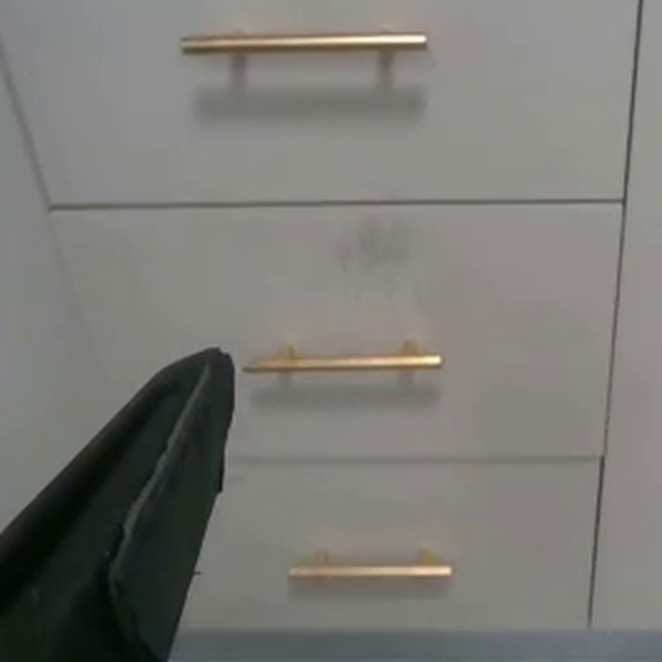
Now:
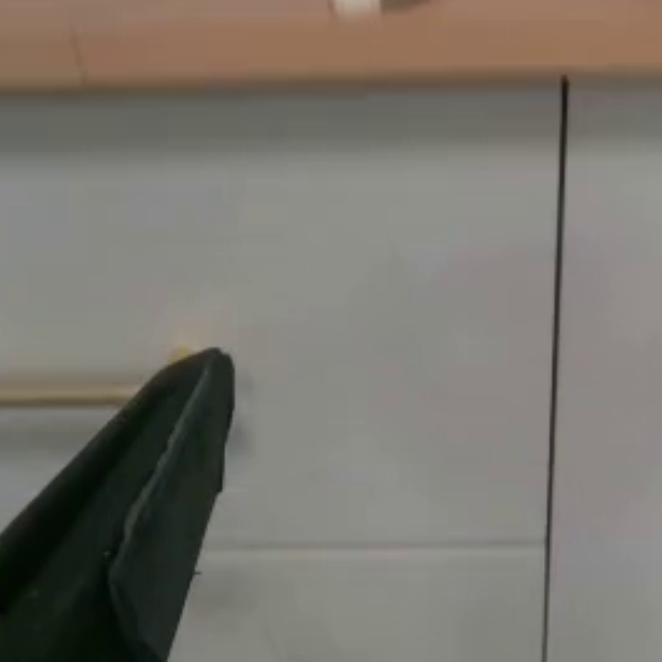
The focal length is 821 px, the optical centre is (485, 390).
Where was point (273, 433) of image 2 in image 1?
[449, 95]
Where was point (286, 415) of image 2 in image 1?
[459, 80]
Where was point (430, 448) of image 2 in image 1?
[552, 113]
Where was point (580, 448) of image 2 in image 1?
[652, 118]
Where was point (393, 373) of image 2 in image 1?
[534, 46]
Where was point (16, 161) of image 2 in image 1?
out of view
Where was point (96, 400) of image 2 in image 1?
[340, 58]
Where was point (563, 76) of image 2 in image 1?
out of view
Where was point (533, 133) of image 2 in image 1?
out of view
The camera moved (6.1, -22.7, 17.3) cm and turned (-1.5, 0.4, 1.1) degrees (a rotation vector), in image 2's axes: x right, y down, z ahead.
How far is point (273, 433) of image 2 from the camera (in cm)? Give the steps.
Match in image 1: (449, 95)
Lens distortion: small
With the camera's turn undone = (449, 95) rotated by (1.5, -0.4, -1.1) degrees = (437, 71)
Parallax in y = 71 - 433 = -362 px
Pixels from centre = 71 - 390 = -319 px
Depth = (focal length · move down - pixels from centre · move ahead) / parallax = (821 · (-22.7) - (-319) · 17.3) / (-362) = (-18636.7 - (-5518.7)) / (-362) = -13118 / (-362) = 36.2 cm
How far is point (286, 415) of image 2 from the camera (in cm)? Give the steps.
Match in image 1: (459, 80)
Lens distortion: small
With the camera's turn undone = (459, 80) rotated by (1.5, -0.4, -1.1) degrees = (447, 56)
Parallax in y = 56 - 415 = -359 px
Pixels from centre = 56 - 390 = -334 px
Depth = (focal length · move down - pixels from centre · move ahead) / parallax = (821 · (-22.7) - (-334) · 17.3) / (-359) = (-18636.7 - (-5778.2)) / (-359) = -12858.5 / (-359) = 35.8 cm
